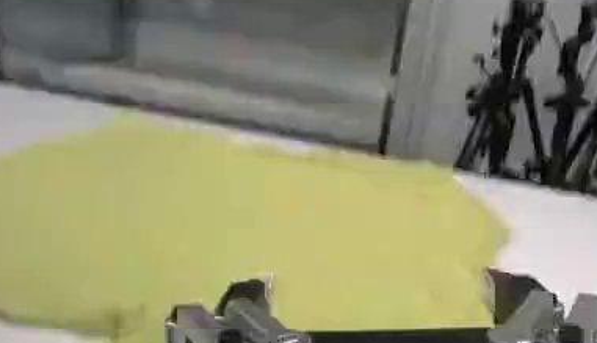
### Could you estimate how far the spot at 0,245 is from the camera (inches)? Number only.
13.7

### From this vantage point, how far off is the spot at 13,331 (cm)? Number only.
27.7

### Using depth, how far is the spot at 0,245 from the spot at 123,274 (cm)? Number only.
8.5

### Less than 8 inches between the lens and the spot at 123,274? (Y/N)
N

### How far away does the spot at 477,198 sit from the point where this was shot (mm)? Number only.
458

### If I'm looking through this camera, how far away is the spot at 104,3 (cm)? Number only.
152.2

